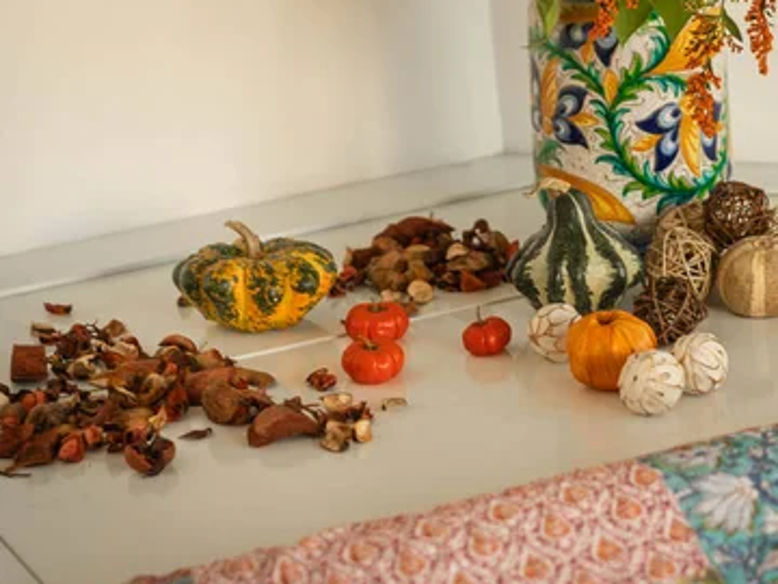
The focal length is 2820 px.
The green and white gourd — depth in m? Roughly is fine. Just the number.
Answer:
1.8
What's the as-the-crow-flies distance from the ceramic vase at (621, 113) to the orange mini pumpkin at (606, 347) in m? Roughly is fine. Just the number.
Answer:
0.2
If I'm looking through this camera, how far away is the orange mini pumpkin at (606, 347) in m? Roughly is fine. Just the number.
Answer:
1.7
